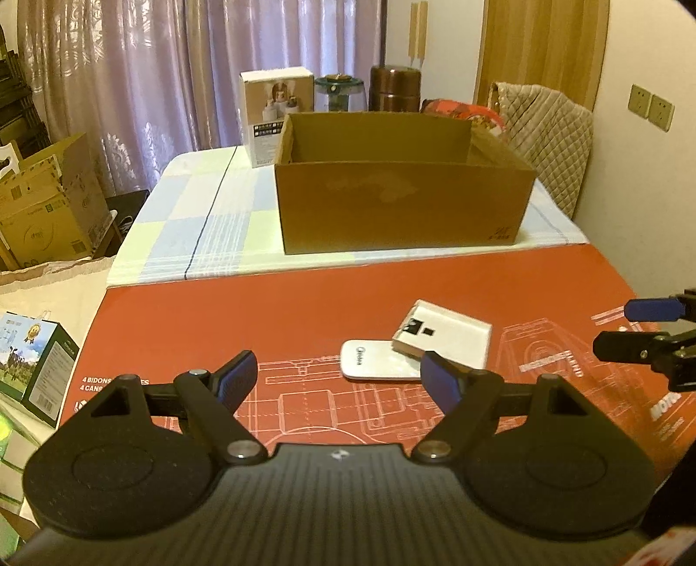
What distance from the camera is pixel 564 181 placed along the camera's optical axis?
31.51 inches

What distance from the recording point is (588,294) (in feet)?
1.194

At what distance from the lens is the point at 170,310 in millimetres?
343

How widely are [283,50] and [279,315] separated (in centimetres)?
133.3

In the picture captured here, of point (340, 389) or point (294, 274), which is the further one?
point (294, 274)

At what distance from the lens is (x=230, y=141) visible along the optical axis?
1406mm

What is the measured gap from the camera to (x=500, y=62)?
617mm

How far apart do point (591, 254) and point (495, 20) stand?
59.8cm

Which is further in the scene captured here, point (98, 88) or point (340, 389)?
point (98, 88)

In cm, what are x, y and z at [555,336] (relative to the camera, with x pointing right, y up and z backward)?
(25.2, -7.0, -31.7)

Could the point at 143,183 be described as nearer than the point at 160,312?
No

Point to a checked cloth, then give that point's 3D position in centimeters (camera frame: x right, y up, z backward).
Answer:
(205, 218), at (-21.4, 9.2, -47.7)

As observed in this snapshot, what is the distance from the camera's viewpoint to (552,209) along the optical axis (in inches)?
20.73

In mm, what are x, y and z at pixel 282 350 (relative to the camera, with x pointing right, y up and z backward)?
(-57, -72, -310)

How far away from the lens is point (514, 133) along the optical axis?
698mm

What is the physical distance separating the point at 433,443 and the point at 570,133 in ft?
3.356

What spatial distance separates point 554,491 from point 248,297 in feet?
1.158

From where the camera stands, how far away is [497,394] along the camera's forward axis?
8.2 cm
